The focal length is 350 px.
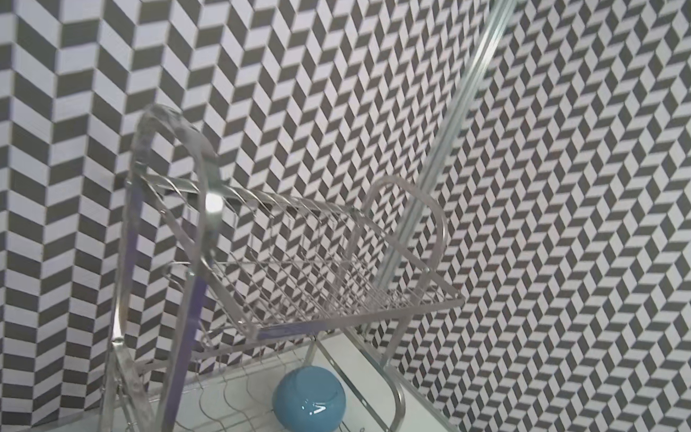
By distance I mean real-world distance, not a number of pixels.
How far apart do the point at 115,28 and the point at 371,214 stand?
49.9 cm

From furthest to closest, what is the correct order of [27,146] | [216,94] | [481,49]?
1. [481,49]
2. [216,94]
3. [27,146]

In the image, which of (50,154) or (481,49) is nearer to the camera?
(50,154)

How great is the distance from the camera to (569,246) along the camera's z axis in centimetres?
59.2

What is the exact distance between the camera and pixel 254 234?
595 mm

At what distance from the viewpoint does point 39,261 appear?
0.422 meters

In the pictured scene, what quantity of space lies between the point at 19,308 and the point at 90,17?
290 millimetres

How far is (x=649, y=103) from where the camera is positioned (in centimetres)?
52.4

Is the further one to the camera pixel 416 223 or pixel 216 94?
pixel 416 223

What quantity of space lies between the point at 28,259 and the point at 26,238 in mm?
23

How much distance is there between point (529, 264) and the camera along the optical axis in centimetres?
64.0

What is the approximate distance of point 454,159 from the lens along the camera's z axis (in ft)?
2.492

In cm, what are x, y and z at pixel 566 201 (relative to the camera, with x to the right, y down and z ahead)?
(40.6, -2.5, 60.0)

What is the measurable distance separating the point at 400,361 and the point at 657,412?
0.528 meters

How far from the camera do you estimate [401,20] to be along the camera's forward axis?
0.568 m

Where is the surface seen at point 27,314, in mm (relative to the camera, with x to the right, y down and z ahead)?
(-340, 105, 435)

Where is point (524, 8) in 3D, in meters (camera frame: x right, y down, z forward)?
(0.346, -0.367, 0.669)

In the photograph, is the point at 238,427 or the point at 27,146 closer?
the point at 27,146

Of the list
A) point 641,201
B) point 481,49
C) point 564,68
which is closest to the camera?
point 641,201

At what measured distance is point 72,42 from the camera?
1.184 feet

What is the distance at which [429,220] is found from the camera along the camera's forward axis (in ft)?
2.708

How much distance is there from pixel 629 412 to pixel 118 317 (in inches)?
30.42

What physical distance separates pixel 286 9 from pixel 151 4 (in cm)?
14.3
